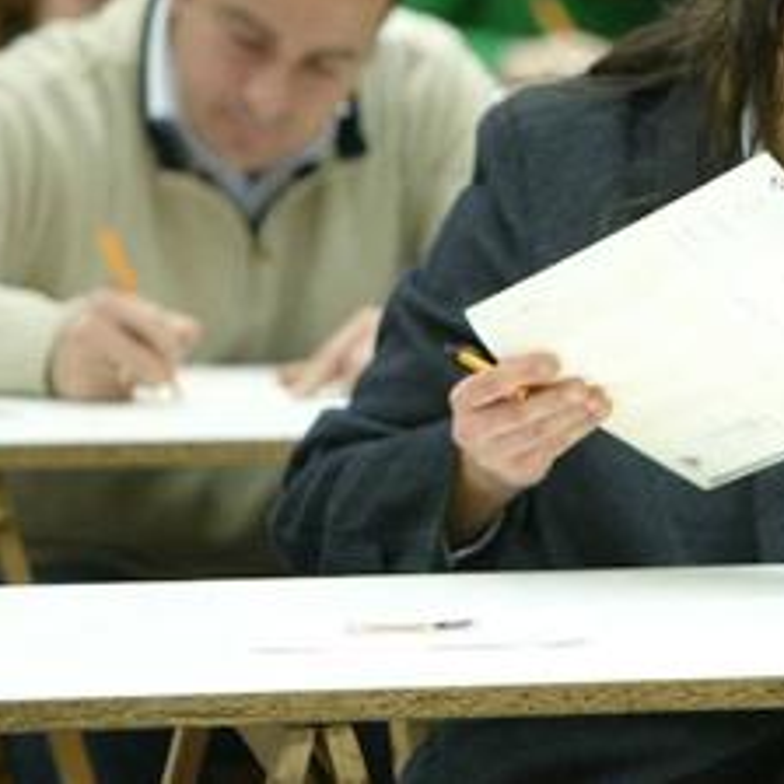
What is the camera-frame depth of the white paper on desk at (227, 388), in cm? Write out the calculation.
Opposite edges: (137, 388), (347, 392)
True size across the view ~ 23.4 cm
Size in pixels = sqrt((347 - 137)**2 + (392 - 388)**2) = 210 px
Focal length ~ 6620 px
Depth = focal length * true size / size in pixels = 6620 * 23.4 / 210 = 737.7 cm
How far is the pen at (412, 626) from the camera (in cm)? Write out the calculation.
Opposite edges: (349, 630), (473, 624)
True size across the view ~ 9.7 cm
Size in pixels = sqrt((473 - 349)**2 + (630 - 624)**2) = 124 px
Depth = focal length * true size / size in pixels = 6620 * 9.7 / 124 = 517.9 cm
